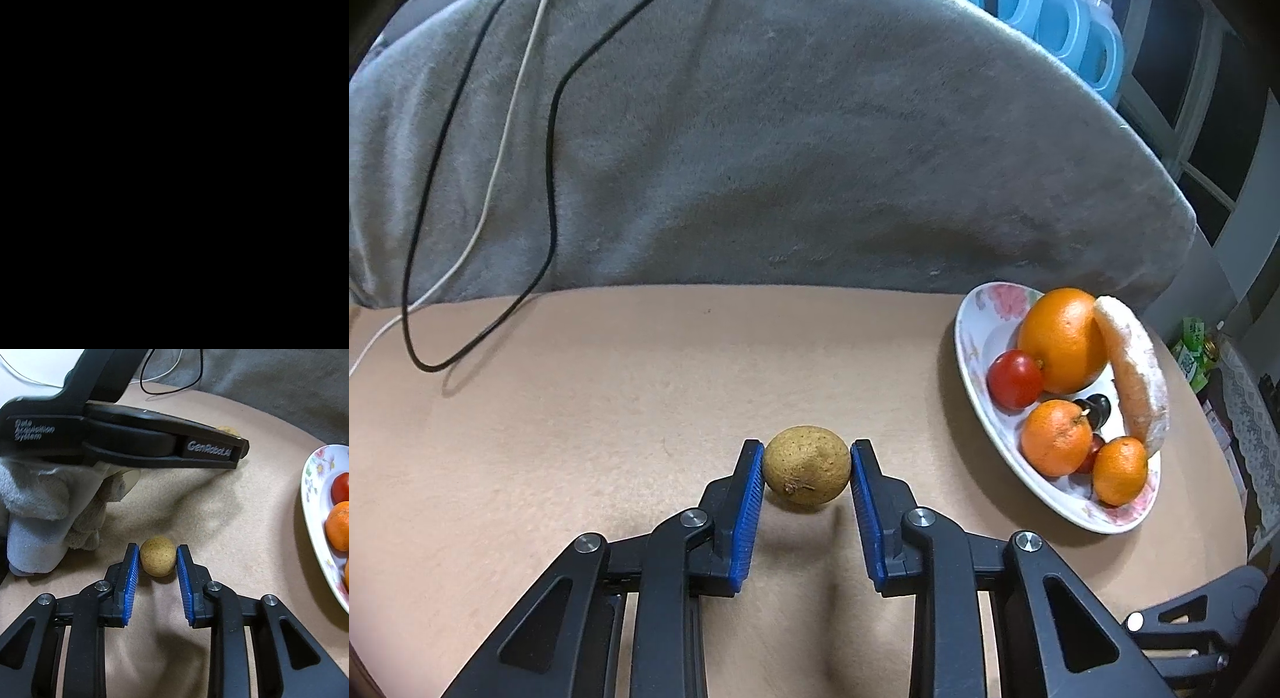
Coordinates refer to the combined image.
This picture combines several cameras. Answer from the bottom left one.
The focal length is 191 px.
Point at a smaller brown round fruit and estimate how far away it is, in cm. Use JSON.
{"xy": [157, 561], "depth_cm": 11.9}
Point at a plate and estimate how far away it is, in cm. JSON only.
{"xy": [313, 480], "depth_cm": 11.9}
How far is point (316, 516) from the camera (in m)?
0.106
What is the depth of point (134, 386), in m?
0.347
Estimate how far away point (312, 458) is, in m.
0.123
